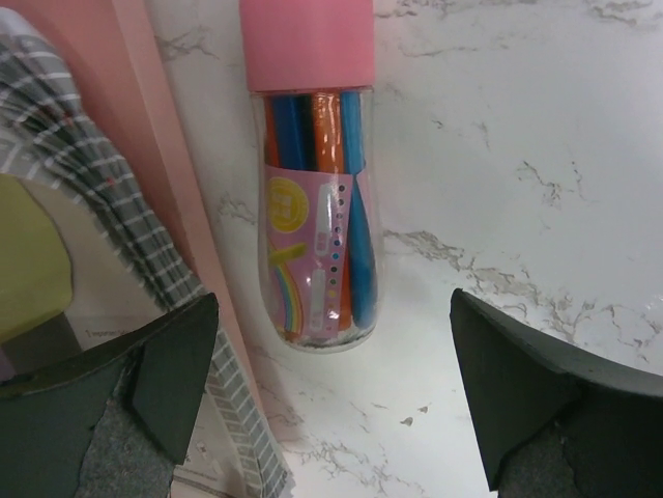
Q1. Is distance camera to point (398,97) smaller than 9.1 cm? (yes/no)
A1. no

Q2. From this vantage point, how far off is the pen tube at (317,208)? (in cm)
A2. 13.5 cm

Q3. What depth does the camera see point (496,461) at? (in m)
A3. 0.107 m

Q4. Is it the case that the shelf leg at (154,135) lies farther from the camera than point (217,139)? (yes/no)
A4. no

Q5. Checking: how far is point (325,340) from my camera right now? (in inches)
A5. 6.0 in

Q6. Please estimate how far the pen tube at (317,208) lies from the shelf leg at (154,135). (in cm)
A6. 7.8 cm

